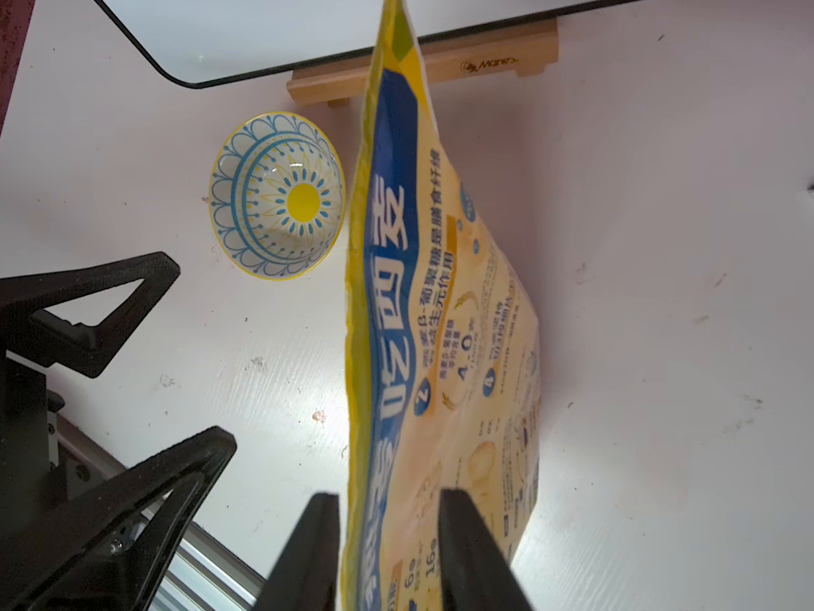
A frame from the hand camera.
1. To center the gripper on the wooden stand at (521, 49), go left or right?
Confirmed: right.
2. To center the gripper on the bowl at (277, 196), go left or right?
Confirmed: left.
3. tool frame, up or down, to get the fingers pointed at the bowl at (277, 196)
In the tool frame, the vertical direction toward the bowl at (277, 196) is down.
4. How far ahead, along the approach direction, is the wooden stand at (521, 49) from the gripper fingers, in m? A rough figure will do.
The wooden stand at (521, 49): 0.25 m.
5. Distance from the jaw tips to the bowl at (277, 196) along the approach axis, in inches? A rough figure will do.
12 in in the pointing direction.
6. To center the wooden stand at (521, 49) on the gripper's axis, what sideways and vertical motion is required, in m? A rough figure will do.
You'd move 0.09 m to the right and 0.07 m up.
